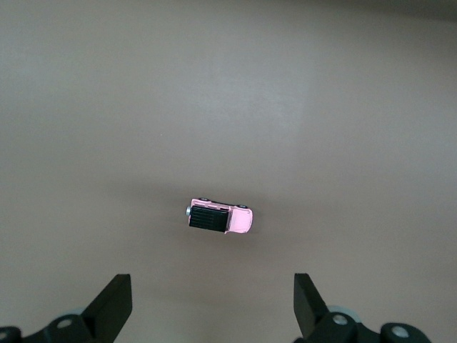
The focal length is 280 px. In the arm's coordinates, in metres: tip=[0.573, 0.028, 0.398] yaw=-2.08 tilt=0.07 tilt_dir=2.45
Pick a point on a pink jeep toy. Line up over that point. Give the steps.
Pink jeep toy: at (208, 214)
Going straight down, the gripper lands at: (228, 174)
Gap right in the picture ≈ -0.038 m
Gap up in the picture ≈ -0.069 m
Picture right, in the arm's axes = (cos(yaw), sin(yaw)) = (cos(-2.08), sin(-2.08)) = (-0.487, -0.873)
Picture up, in the arm's axes = (-sin(yaw), cos(yaw)) = (0.873, -0.487)
Move = gap right × picture right + gap up × picture up = -0.038 × (-0.487, -0.873) + (-0.069) × (0.873, -0.487) = (-0.042, 0.067) m
New position = tip + move = (0.573, 0.028) + (-0.042, 0.067) = (0.531, 0.095) m
Length of the move = √((-0.042)² + 0.067²) = 0.079 m
Already lined up (within 0.02 m)? 0.079 ≥ 0.02, so no
